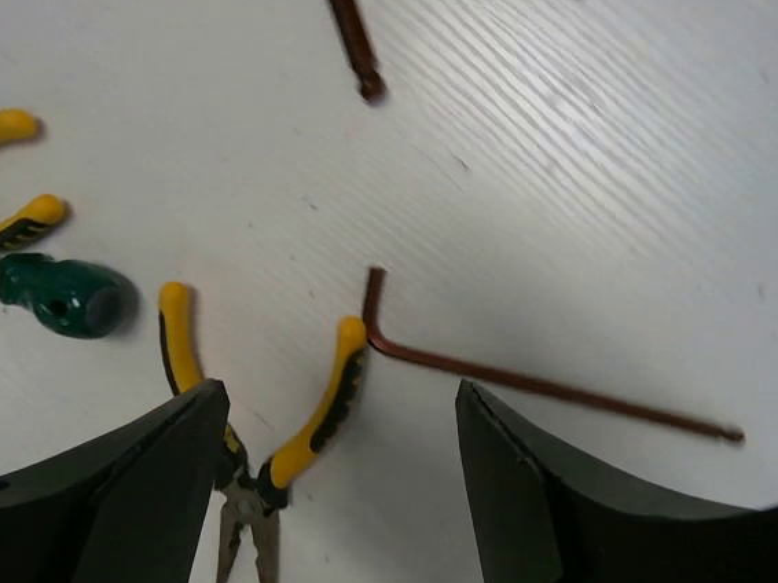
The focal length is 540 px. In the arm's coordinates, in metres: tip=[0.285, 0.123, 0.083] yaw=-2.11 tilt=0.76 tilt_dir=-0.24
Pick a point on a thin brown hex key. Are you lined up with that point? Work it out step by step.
Thin brown hex key: pixel (520, 381)
Where the gripper would land if lowered vertically: (395, 346)
Gap right in the image ≈ 0.049 m
Gap up in the image ≈ -0.012 m
Image right, in the arm's axes = (cos(yaw), sin(yaw)) = (cos(-2.11), sin(-2.11)) = (-0.513, -0.858)
Image up, in the arm's axes = (-sin(yaw), cos(yaw)) = (0.858, -0.513)
Move = gap right × image right + gap up × image up = 0.049 × (-0.513, -0.858) + (-0.012) × (0.858, -0.513) = (-0.035, -0.036) m
Goal = tip + move = (0.285, 0.123) + (-0.035, -0.036) = (0.250, 0.087) m
Length of the move = √((-0.035)² + (-0.036)²) = 0.050 m
Lined up (within 0.02 m)? 0.050 ≥ 0.02, so no
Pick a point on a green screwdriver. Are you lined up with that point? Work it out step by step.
Green screwdriver: pixel (80, 299)
Where the gripper would land if lowered vertically: (395, 346)
Gap right in the image ≈ -0.129 m
Gap up in the image ≈ 0.017 m
Image right, in the arm's axes = (cos(yaw), sin(yaw)) = (cos(-2.11), sin(-2.11)) = (-0.513, -0.858)
Image up, in the arm's axes = (-sin(yaw), cos(yaw)) = (0.858, -0.513)
Move = gap right × image right + gap up × image up = -0.129 × (-0.513, -0.858) + 0.017 × (0.858, -0.513) = (0.081, 0.102) m
Goal = tip + move = (0.285, 0.123) + (0.081, 0.102) = (0.366, 0.225) m
Length of the move = √(0.081² + 0.102²) = 0.130 m
Lined up (within 0.02 m)? 0.130 ≥ 0.02, so no
